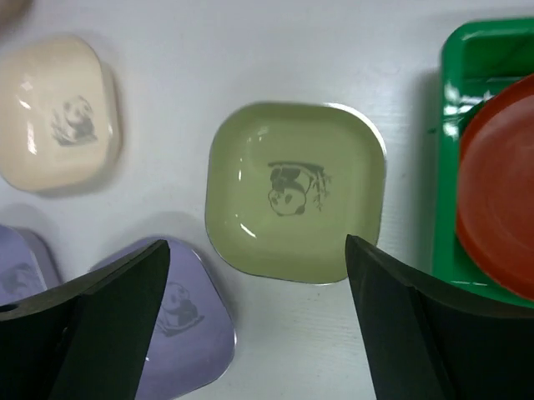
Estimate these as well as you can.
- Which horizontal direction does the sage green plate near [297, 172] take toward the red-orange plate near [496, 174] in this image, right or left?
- Right.
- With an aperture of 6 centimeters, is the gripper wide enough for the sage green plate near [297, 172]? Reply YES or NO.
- NO.
